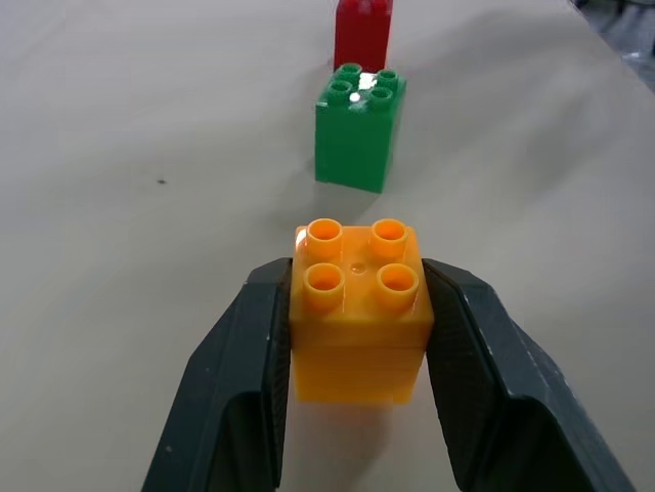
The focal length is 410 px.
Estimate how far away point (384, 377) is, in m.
0.10
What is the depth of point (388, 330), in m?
0.08
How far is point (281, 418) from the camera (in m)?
0.07
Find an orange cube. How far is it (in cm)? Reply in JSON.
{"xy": [359, 313], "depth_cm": 8.4}
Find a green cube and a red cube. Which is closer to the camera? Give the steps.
Green cube: pixel (359, 128), depth ≈ 15.6 cm
Red cube: pixel (363, 33), depth ≈ 21.0 cm
Comparison: 15.6 < 21.0
Closer to the camera: green cube
